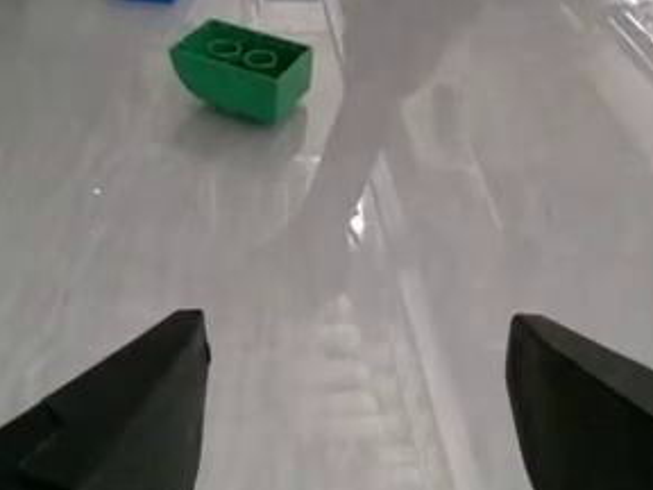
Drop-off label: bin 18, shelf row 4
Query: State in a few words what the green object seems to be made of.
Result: Hard, molded plastic
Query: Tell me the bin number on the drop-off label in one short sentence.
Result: The label says bin 18.
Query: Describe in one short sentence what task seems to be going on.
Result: A gripper seems to be moving in to pick up a toy piece from a pale surface.
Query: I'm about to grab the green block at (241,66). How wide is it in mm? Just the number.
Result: 35
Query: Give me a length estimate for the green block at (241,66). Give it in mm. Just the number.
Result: 55
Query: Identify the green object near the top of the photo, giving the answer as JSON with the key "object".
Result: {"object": "toy building block"}
